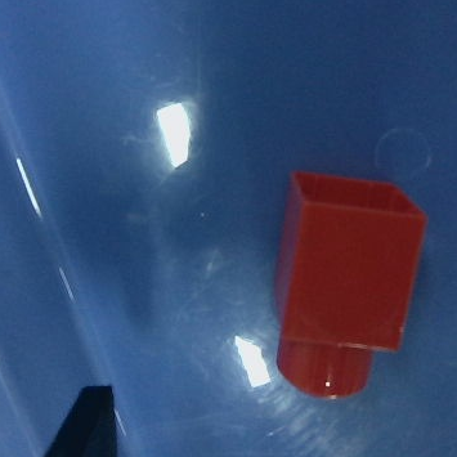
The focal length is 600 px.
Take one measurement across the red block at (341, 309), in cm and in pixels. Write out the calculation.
Real size ≈ 5.9 cm
Edges: (328, 396), (361, 180)
Apparent size = √((361 − 328)² + (396 − 180)²) = 219 px
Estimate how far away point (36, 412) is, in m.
0.161
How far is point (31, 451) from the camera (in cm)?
15.9
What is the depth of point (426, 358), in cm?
18.7
